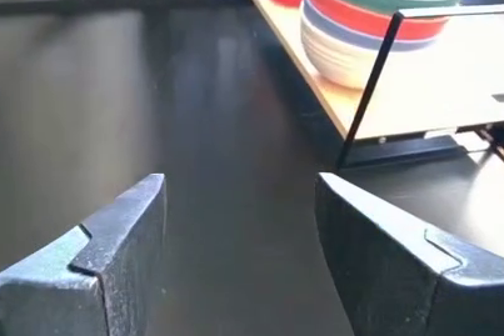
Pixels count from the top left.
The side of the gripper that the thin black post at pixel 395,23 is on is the right.
